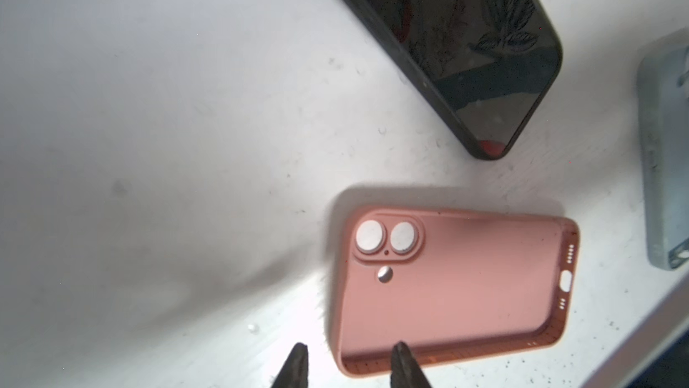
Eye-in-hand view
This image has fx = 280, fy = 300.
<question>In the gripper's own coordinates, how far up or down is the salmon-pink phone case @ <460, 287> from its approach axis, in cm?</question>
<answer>down: 2.2 cm</answer>
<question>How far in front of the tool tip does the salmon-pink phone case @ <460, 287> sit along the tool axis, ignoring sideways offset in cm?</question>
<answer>approx. 5.3 cm</answer>
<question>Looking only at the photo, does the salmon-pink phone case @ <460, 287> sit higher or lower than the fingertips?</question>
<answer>higher</answer>
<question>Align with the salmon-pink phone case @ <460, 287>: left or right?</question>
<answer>right</answer>
